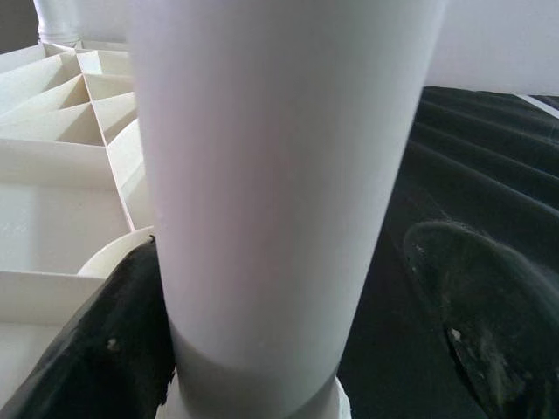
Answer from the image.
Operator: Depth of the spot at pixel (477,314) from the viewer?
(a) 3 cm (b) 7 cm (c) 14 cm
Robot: (b) 7 cm
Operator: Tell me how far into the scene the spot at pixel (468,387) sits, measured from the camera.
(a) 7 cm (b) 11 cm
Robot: (a) 7 cm
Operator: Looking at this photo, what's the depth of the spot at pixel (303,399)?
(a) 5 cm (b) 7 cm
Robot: (b) 7 cm
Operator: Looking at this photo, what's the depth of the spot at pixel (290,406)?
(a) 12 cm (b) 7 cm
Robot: (b) 7 cm
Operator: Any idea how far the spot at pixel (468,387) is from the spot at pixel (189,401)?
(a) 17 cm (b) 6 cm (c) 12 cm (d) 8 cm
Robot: (b) 6 cm
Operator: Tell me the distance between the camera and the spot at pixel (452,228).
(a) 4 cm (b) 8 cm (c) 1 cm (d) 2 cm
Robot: (b) 8 cm
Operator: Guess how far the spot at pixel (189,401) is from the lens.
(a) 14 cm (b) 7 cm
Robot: (b) 7 cm
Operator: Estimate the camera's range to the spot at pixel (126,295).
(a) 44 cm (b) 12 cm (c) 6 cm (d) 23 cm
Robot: (c) 6 cm
